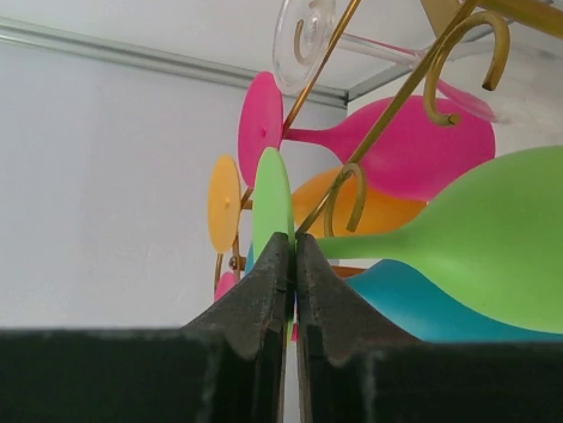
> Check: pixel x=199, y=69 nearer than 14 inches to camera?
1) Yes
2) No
2) No
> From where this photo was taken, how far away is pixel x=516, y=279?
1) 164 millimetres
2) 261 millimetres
1) 164 millimetres
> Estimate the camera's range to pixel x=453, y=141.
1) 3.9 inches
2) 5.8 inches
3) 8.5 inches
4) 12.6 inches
4) 12.6 inches
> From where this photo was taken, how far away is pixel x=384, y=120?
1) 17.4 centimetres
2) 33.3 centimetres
1) 17.4 centimetres
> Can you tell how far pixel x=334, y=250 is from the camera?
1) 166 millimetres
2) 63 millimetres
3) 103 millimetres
1) 166 millimetres
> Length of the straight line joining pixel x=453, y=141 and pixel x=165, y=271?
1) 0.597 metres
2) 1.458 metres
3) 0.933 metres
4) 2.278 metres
1) 0.597 metres
